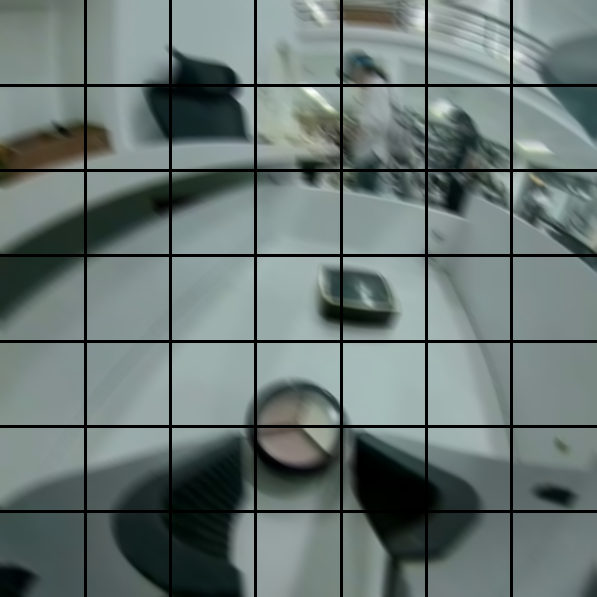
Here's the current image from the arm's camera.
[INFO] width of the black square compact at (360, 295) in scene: 6.5 cm
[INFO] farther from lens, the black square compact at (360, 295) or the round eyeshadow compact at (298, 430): the black square compact
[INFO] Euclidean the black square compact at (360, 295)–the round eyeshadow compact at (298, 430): 12.6 cm
